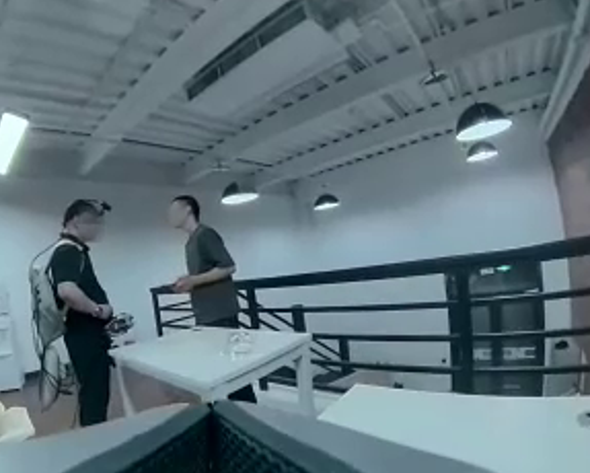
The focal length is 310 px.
The estimated depth of the spot at (126,177) from the camera is 3.88 m.
Measured from the camera, the closer of the spot at (204,140) and the spot at (75,128) is the spot at (75,128).
From the lens, the spot at (243,338) is about 1.31 m away.
The photo places the spot at (268,260) at a depth of 5.72 m.
The distance from the spot at (243,338) to the spot at (204,140) is 3.39 m.
